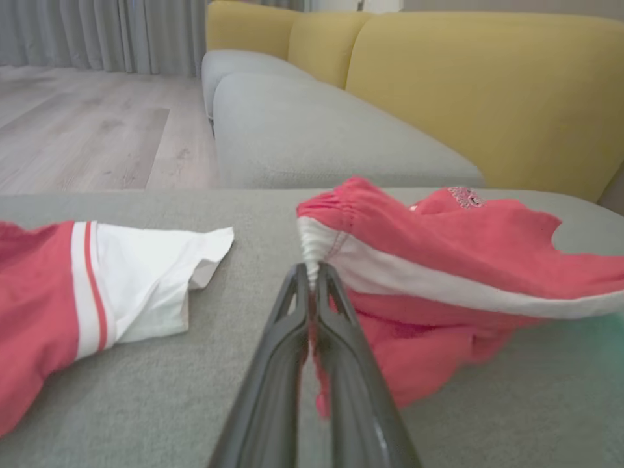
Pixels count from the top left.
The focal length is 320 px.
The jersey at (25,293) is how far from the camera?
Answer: ~16.3 centimetres
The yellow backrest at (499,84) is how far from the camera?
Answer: ~75.3 centimetres
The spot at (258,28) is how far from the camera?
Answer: ~238.6 centimetres
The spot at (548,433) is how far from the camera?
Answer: ~16.9 centimetres
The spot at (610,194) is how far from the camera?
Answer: ~79.5 centimetres
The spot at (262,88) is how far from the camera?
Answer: ~106.5 centimetres
